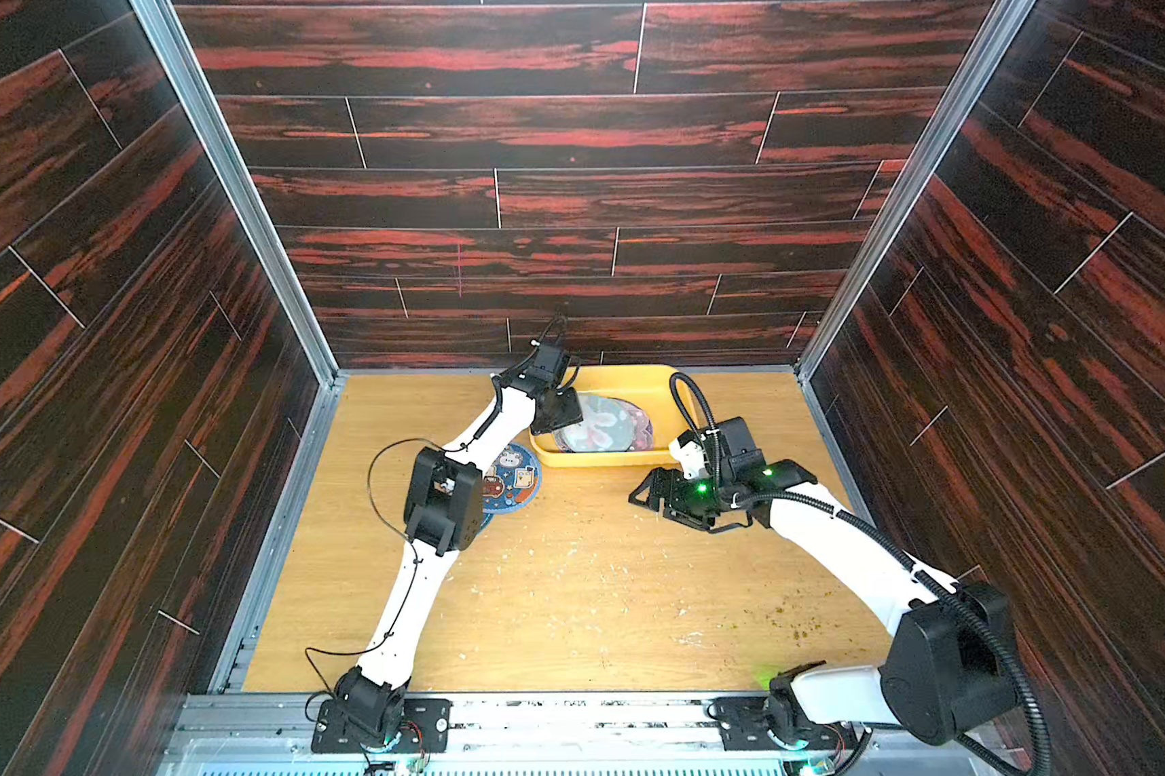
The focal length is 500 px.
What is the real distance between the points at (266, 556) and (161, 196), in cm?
64.2
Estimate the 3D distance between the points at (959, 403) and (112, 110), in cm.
127.6
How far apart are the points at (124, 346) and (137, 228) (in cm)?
16.4
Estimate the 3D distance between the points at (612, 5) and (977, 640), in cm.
86.5
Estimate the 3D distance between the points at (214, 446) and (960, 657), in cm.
99.9
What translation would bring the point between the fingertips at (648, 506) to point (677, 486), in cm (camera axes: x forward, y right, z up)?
-9.2, 2.6, 4.7
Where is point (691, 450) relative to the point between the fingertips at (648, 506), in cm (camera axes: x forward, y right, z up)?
-5.3, 5.8, 9.8
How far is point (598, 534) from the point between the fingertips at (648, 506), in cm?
14.8
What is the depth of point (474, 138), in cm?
81.8
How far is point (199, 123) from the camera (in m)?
0.79
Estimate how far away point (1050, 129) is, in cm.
65.7
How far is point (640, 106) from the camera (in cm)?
78.5
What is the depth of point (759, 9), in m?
0.70
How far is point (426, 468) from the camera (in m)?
0.65
